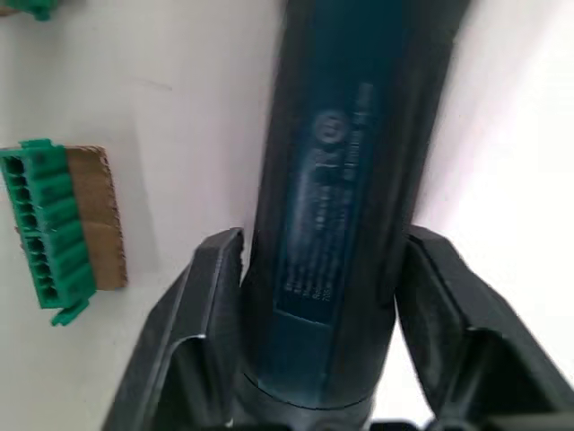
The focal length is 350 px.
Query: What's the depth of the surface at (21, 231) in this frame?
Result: 10.0 cm
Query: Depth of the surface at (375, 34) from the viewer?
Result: 6.4 cm
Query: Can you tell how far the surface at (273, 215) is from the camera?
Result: 7.7 cm
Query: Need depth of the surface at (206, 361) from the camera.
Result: 6.3 cm
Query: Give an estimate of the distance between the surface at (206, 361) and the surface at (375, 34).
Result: 6.7 cm
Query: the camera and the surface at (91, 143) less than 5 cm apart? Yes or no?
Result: No
